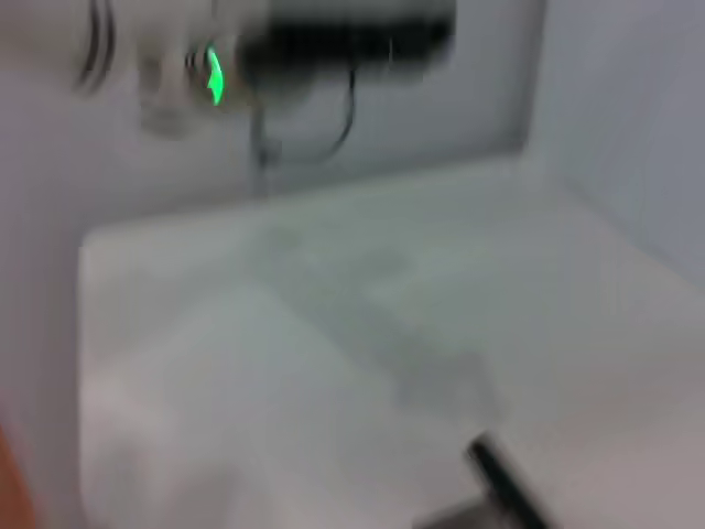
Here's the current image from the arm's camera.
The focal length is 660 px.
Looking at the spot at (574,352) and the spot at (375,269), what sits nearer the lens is the spot at (574,352).
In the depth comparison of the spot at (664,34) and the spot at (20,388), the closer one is the spot at (664,34).
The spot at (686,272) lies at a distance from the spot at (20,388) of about 79.0 cm.
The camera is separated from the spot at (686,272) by 70.7 cm.
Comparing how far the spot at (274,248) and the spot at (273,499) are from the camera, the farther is the spot at (274,248).
